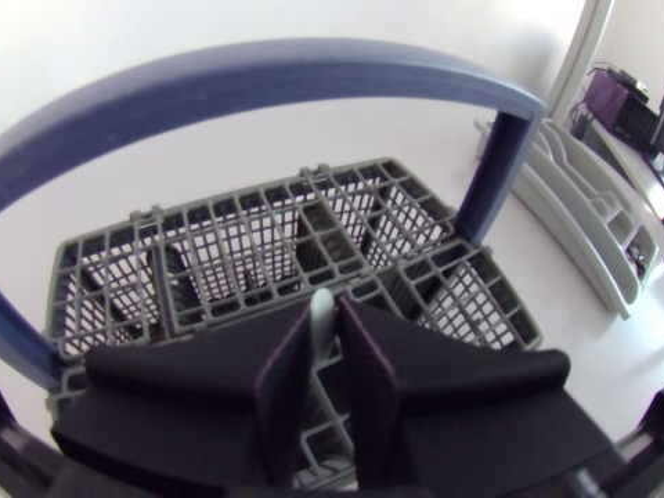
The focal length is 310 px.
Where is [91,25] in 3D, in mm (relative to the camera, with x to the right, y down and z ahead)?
(-333, -300, 250)

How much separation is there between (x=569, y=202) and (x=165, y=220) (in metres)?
0.49

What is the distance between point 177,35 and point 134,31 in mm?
69

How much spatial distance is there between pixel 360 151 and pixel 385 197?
0.789 ft

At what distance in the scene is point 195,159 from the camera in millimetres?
354

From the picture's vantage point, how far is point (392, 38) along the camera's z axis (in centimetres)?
52.6

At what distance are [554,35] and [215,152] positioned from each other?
1.22m

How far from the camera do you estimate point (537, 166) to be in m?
0.40

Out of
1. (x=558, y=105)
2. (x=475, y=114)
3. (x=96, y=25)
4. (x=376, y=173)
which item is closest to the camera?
(x=376, y=173)

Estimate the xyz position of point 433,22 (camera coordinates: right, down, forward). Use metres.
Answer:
(0.228, -0.491, 0.531)

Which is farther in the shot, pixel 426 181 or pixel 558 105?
pixel 558 105

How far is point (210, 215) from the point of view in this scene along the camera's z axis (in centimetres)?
14.9

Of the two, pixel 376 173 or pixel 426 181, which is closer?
pixel 376 173

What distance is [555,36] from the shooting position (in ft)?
2.41

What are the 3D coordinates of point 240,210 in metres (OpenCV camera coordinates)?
(-0.046, -0.019, 0.153)

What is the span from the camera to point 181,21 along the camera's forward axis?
32.7 cm

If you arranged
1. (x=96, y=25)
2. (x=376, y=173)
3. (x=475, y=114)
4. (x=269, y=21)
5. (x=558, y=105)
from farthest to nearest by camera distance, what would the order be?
(x=558, y=105) → (x=475, y=114) → (x=269, y=21) → (x=96, y=25) → (x=376, y=173)

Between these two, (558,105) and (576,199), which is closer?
(576,199)

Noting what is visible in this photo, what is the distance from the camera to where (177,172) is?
33.6cm

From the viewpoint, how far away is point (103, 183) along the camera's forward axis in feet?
1.02

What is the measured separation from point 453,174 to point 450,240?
11.12 inches

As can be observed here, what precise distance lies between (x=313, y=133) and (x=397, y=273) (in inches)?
13.03

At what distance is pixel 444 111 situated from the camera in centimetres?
53.3
